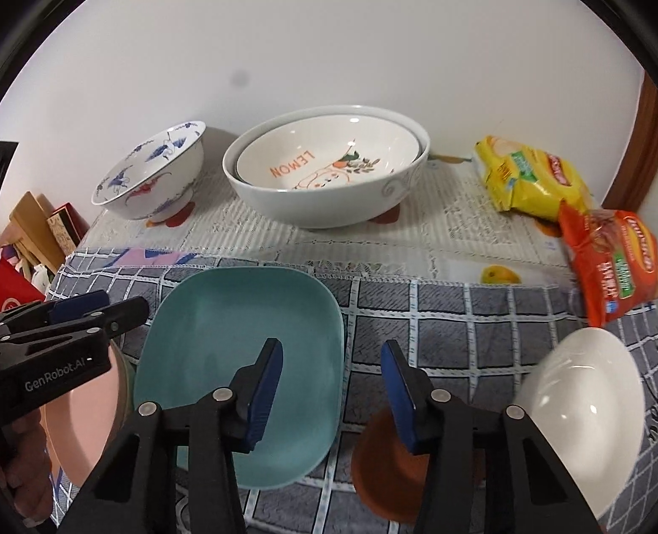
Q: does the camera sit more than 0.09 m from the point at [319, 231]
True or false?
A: True
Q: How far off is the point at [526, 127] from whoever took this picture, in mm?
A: 248 mm
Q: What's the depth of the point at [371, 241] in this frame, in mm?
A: 220 mm
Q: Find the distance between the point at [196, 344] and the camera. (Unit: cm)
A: 17.4 cm
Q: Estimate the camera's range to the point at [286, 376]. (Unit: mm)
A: 156 mm
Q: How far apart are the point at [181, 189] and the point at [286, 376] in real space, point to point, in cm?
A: 24.1 cm
